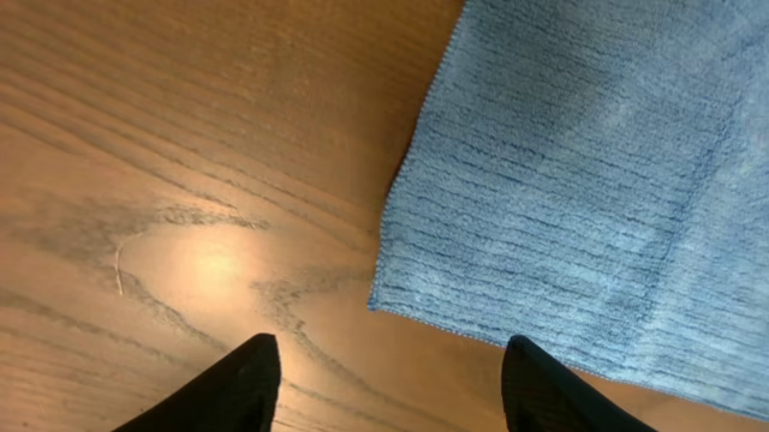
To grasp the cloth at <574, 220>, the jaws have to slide right.
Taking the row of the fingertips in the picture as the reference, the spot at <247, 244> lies above it.
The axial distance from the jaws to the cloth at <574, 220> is 4.1 inches.
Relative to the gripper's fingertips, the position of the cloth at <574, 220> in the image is higher.
